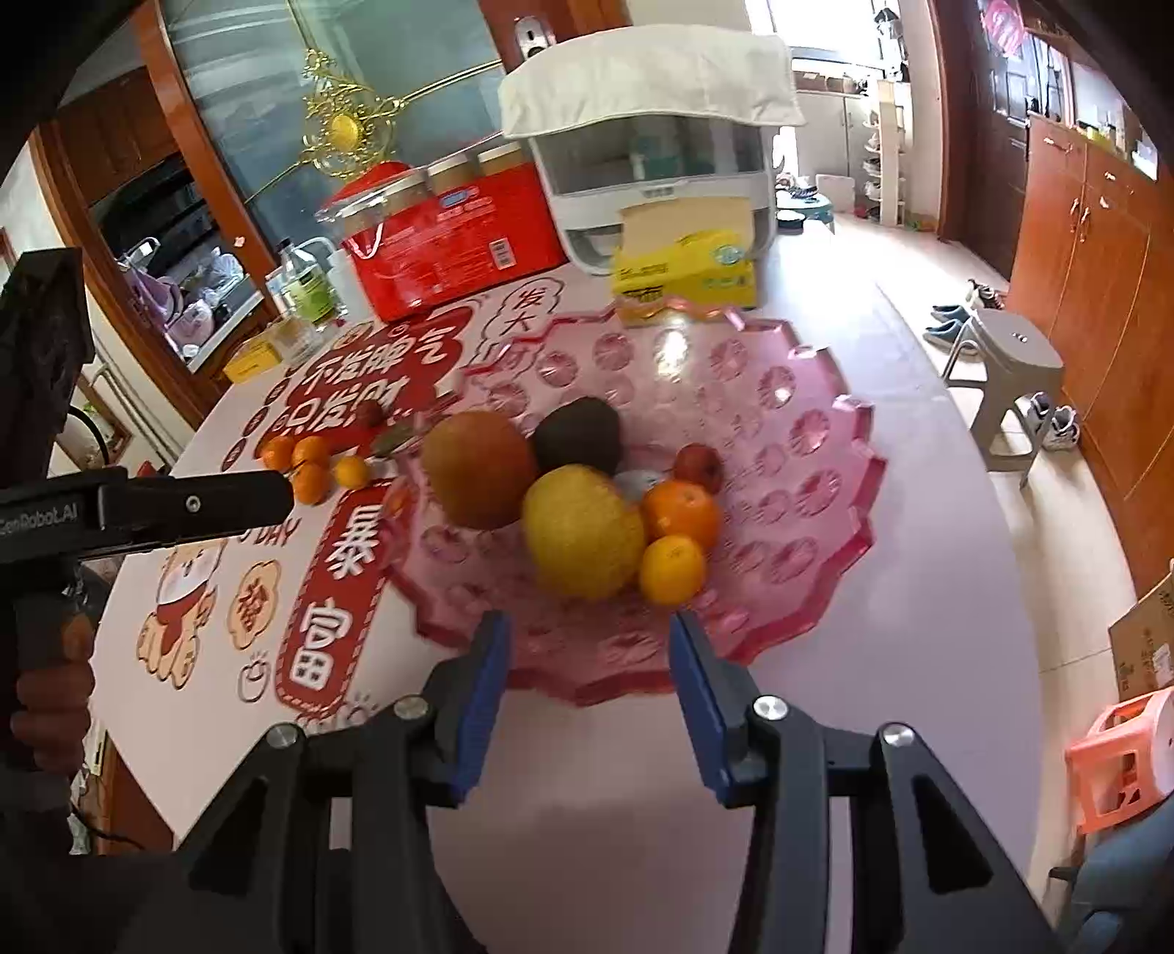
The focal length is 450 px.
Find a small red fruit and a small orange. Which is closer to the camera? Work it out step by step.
Small red fruit: at (698, 467), depth ≈ 25.2 cm
Small orange: at (672, 569), depth ≈ 19.9 cm
Compare the depths: 19.9 < 25.2
Answer: small orange
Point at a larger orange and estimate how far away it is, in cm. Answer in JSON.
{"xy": [683, 514], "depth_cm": 22.4}
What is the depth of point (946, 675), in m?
0.170
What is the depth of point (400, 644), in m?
0.265
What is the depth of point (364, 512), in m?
0.348
